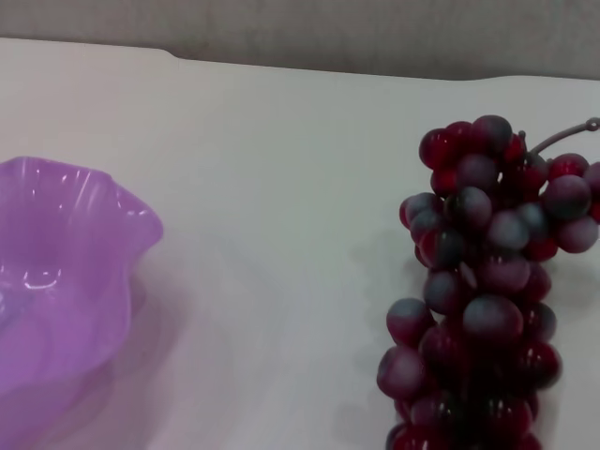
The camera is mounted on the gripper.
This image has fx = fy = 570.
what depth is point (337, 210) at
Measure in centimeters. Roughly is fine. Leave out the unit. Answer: 36
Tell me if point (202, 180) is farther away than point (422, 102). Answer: no
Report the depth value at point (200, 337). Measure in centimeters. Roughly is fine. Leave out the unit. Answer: 28
